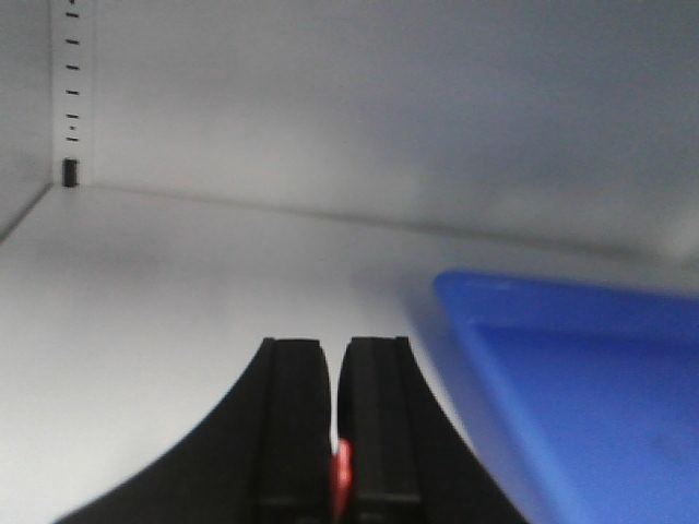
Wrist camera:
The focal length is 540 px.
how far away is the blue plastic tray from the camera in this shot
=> 13.6 inches
